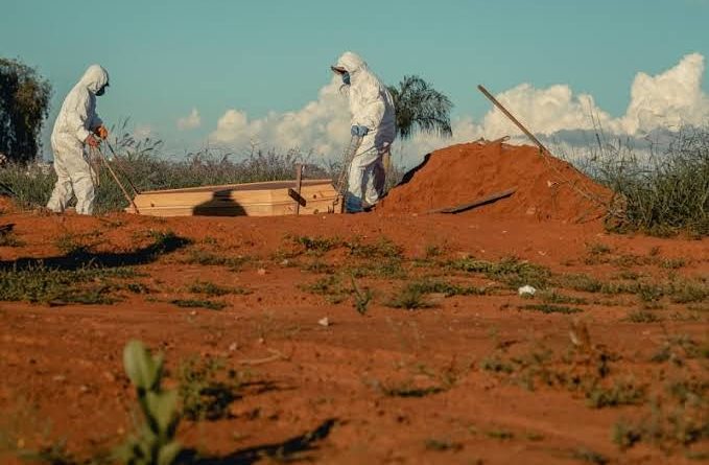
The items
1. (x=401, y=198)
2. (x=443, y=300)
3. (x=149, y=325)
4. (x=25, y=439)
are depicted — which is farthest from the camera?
(x=401, y=198)

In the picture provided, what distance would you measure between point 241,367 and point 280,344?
1.76 feet

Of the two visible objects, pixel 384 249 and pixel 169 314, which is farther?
pixel 384 249

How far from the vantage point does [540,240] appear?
1289 centimetres

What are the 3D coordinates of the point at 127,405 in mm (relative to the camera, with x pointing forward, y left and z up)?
(4312, 867, -663)

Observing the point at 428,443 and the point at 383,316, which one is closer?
the point at 428,443

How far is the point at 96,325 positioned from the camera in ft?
20.3

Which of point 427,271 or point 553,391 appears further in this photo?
point 427,271

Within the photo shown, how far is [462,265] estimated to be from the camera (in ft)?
35.2

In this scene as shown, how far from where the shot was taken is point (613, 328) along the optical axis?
6.44 m

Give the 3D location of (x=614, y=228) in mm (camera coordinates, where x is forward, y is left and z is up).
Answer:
(13617, -3141, 50)

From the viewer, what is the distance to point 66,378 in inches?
183

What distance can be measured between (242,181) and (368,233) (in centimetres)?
981

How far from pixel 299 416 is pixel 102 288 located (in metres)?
4.42

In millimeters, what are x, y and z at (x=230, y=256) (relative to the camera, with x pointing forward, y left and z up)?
(11336, 1250, -242)

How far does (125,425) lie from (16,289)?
4042 mm

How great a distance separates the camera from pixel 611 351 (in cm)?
523

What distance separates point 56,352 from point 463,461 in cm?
224

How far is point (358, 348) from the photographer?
17.6 ft

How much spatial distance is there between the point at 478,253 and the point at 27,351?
289 inches

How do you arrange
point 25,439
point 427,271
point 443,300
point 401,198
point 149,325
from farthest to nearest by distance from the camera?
point 401,198 → point 427,271 → point 443,300 → point 149,325 → point 25,439

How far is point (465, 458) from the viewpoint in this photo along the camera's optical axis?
147 inches

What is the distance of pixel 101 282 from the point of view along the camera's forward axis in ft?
28.8
